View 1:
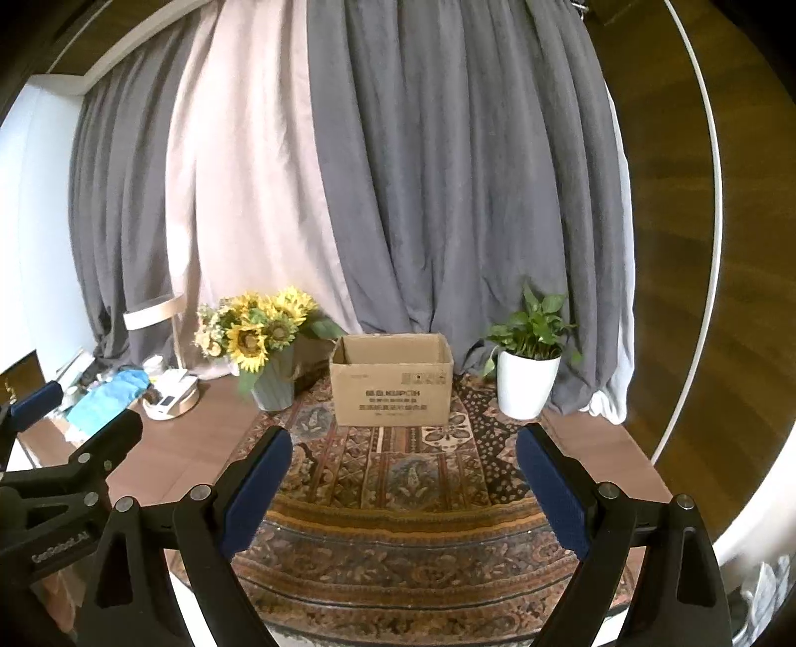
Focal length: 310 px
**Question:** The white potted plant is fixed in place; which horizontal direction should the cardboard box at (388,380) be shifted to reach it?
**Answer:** right

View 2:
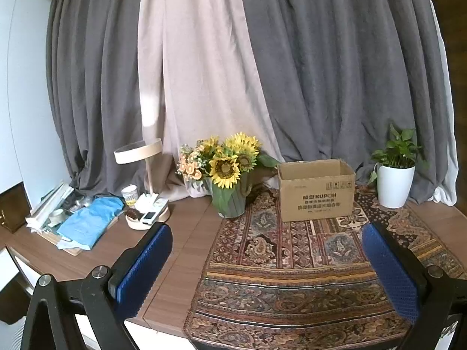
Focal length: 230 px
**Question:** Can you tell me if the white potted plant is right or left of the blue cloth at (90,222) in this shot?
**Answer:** right

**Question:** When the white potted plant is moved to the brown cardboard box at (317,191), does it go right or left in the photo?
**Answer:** left

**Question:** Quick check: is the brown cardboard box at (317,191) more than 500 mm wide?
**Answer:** No.

